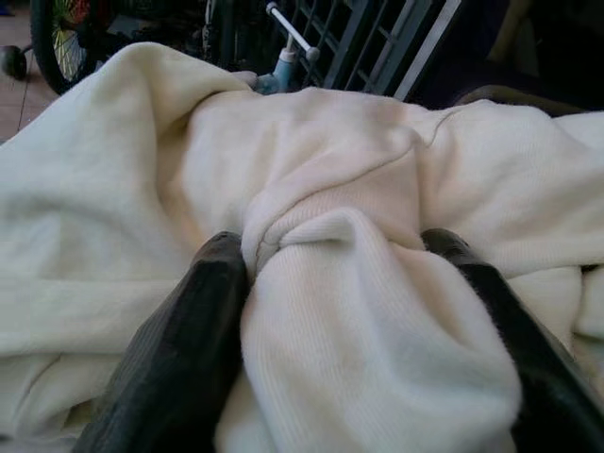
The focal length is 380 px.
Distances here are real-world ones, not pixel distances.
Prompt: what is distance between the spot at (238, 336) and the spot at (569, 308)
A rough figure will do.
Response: Roughly 3 inches.

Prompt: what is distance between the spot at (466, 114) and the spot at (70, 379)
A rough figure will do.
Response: Roughly 5 inches.

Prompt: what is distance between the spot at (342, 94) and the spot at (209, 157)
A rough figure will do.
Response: Roughly 2 inches.

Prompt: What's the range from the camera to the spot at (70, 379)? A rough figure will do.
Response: Roughly 3 inches.

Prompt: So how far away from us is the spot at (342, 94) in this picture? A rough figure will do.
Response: Roughly 5 inches.

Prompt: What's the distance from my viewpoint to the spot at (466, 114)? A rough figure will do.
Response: Roughly 5 inches.

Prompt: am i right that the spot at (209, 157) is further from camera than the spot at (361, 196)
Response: Yes.

